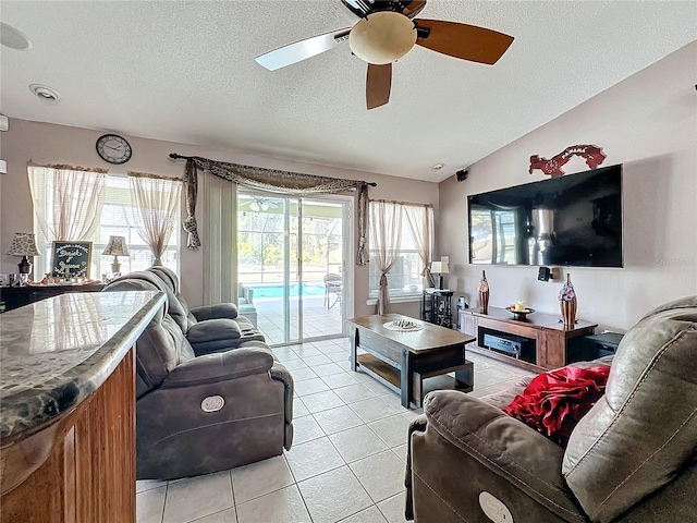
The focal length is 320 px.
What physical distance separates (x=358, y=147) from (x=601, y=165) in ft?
8.93

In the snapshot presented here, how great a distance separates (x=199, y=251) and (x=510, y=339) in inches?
149

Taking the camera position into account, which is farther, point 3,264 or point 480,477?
point 3,264

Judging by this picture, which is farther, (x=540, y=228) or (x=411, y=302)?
(x=411, y=302)

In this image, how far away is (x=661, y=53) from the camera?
2.93 metres

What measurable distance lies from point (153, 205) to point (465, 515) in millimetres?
3774

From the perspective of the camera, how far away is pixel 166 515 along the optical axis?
1.57 metres

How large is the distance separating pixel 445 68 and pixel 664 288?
9.53ft

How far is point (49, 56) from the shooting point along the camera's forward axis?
92.0 inches

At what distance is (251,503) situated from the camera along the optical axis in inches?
64.9

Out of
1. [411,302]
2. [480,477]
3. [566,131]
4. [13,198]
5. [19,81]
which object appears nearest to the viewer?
[480,477]

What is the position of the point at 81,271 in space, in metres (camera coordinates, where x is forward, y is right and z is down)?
(3.16, -2.64, 0.10)

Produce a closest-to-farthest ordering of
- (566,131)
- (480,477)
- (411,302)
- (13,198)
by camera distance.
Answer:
(480,477) < (13,198) < (566,131) < (411,302)

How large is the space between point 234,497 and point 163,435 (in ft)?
1.65

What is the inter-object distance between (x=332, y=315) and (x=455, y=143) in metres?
3.05

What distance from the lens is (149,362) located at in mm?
1685

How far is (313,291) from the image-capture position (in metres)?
4.64

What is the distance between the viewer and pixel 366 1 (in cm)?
161

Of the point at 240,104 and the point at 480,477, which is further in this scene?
the point at 240,104

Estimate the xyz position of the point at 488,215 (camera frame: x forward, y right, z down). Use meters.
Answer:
(4.36, 1.91, -0.63)

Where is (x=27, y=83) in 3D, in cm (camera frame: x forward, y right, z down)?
(260, -261, -145)

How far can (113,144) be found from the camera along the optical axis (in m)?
3.36

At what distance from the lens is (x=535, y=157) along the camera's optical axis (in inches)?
157
